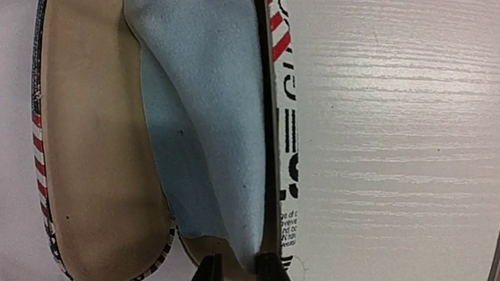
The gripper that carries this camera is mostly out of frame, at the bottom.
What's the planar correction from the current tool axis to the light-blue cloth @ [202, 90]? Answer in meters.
0.012 meters left, then 0.050 meters up
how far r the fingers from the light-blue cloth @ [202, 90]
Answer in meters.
0.062 meters
